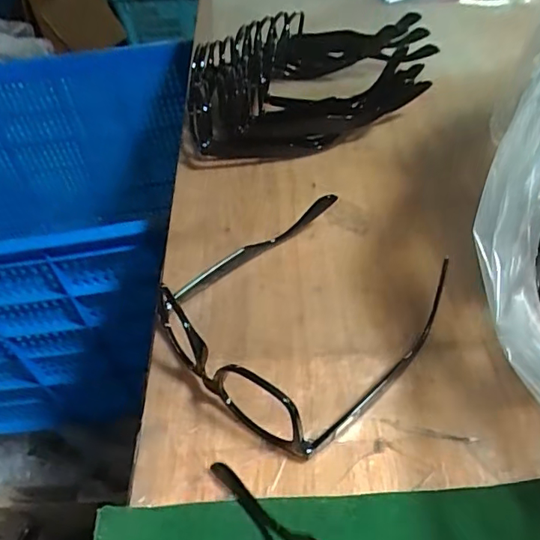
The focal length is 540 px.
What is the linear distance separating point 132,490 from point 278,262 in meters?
0.180

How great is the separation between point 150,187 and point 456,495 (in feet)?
2.668

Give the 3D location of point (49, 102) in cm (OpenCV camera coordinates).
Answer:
(-35.7, -27.2, 88.5)

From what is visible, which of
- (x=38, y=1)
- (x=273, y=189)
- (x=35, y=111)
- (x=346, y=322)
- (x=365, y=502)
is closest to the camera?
(x=365, y=502)

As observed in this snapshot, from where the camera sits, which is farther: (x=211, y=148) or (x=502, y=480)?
(x=211, y=148)

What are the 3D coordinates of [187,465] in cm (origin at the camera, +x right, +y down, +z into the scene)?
(-4.5, 10.7, 29.8)

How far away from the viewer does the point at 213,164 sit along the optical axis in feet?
1.583

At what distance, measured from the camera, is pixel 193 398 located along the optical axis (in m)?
0.329

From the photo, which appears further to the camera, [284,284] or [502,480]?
[284,284]

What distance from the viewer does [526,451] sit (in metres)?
0.285

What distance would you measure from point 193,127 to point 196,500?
0.328 meters

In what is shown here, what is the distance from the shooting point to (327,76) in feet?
1.862

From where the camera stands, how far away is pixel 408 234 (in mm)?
404

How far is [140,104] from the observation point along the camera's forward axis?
0.870m

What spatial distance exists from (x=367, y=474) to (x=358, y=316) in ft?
0.353

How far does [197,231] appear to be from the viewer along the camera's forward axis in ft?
1.416

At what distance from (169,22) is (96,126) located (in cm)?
67.3

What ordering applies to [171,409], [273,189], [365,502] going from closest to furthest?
[365,502]
[171,409]
[273,189]

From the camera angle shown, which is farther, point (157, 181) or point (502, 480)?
point (157, 181)

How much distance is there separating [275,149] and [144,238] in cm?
17.5

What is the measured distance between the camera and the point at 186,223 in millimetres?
439

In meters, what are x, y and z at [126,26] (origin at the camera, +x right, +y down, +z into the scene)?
(-0.430, -0.728, 1.630)

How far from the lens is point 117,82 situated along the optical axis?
0.846 m
